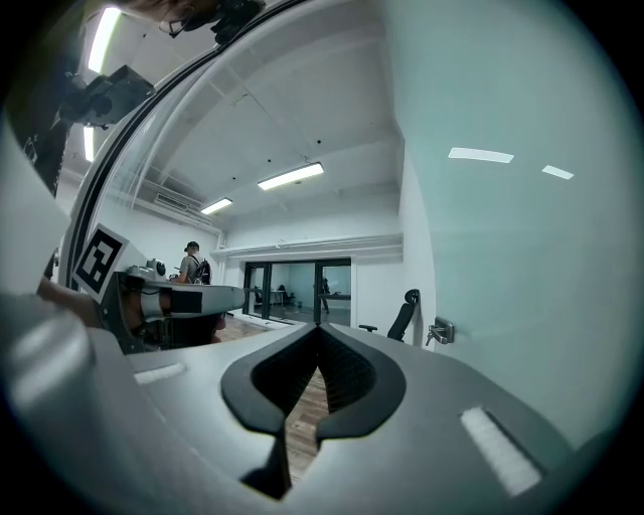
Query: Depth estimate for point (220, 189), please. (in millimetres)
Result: 3142
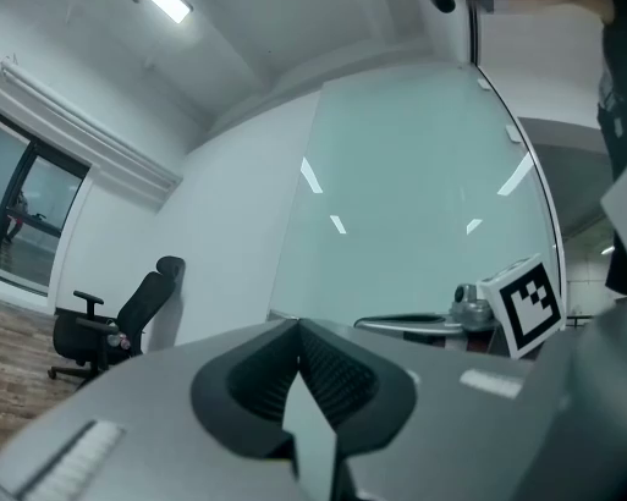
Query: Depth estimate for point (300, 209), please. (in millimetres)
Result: 671
